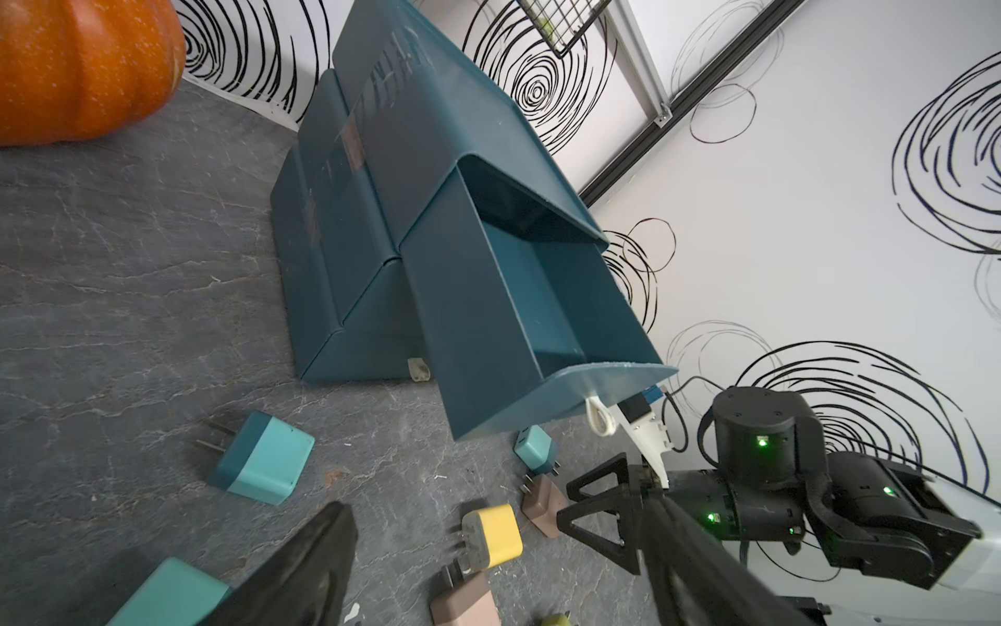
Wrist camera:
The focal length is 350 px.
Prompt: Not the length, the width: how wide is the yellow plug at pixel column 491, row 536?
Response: Something like 49mm.

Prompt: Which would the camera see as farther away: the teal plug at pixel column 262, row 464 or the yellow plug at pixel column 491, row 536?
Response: The yellow plug.

